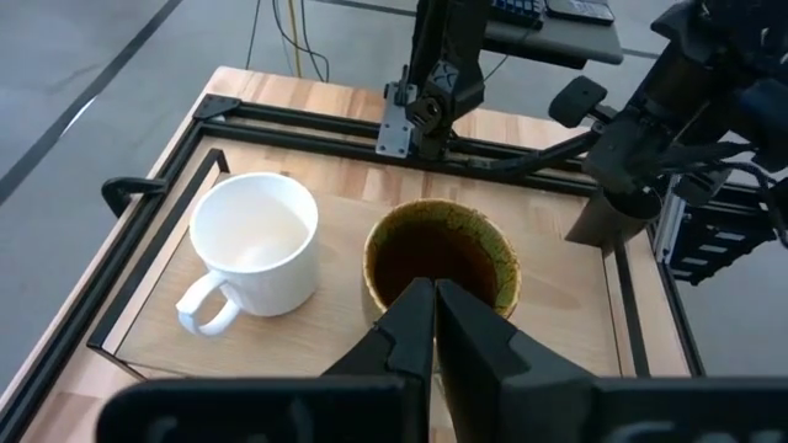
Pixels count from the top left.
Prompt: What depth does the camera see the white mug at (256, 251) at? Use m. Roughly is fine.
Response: 0.27

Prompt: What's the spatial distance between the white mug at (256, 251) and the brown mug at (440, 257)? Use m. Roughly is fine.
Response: 0.13

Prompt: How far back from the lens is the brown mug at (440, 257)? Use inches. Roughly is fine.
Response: 12

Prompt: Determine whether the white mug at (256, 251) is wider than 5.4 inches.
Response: nope

